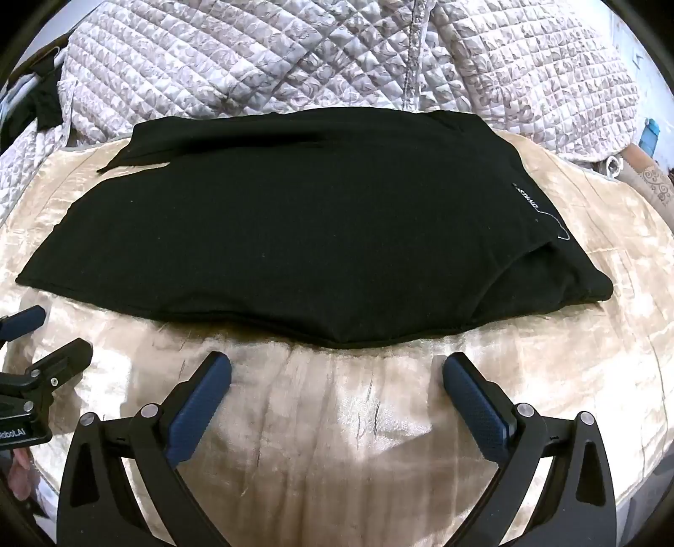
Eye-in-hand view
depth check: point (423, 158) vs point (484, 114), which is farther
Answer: Point (484, 114)
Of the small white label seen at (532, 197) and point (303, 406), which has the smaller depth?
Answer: Point (303, 406)
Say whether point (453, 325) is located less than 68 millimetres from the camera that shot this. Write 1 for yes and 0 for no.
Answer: 0
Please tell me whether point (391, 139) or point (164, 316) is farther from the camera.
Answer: Point (391, 139)
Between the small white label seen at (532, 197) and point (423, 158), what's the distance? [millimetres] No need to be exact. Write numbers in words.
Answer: One hundred ten millimetres
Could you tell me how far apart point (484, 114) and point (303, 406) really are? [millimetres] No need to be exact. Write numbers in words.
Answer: Five hundred eleven millimetres
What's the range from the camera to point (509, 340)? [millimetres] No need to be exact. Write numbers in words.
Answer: One hundred eleven millimetres
